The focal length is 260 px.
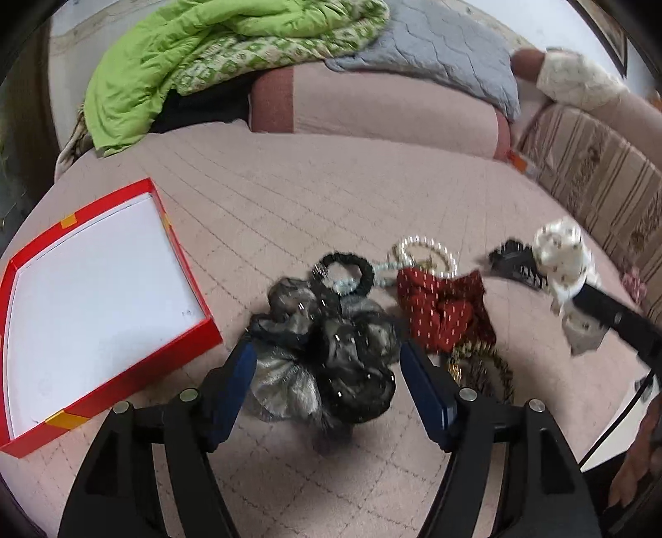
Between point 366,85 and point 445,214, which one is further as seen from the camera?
point 366,85

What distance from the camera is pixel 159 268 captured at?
0.621 feet

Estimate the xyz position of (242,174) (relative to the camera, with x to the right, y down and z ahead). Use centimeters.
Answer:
(-12.7, -14.9, 33.5)

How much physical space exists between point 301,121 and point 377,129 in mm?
191

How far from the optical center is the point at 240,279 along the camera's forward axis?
0.672 feet

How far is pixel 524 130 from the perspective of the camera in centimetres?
57.6

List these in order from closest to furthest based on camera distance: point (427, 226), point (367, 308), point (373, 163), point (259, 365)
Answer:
point (259, 365) < point (367, 308) < point (427, 226) < point (373, 163)

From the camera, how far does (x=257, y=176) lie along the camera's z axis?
33.3 cm

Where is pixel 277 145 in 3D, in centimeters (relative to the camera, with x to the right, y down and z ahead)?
(-9.8, -25.0, 43.3)

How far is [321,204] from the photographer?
0.973ft

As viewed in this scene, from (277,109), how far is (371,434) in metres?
0.617

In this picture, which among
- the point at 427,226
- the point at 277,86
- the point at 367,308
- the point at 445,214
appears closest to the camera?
the point at 367,308

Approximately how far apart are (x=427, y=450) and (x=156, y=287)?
234 millimetres

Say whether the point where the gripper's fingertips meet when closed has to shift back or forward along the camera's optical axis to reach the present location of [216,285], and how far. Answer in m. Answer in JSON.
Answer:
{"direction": "forward", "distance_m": 0.066}

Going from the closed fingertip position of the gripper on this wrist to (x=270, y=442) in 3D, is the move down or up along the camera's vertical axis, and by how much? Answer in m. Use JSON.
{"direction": "down", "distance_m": 0.061}

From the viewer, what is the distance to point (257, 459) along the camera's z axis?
0.113m

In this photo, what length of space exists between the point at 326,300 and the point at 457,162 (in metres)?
0.563

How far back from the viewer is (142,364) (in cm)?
11.0

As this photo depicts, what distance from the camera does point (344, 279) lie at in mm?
219

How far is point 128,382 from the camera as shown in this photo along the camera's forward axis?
10.8cm

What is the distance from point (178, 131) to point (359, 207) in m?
0.469

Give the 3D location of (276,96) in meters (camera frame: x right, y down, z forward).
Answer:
(-0.122, -0.415, 0.470)

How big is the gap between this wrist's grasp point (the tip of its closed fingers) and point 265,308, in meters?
0.077

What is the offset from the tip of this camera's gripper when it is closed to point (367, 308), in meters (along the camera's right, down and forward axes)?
(0.023, -0.015, 0.022)

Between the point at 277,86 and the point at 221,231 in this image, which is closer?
the point at 221,231

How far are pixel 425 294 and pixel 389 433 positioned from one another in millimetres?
107

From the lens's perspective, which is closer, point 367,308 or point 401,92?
point 367,308
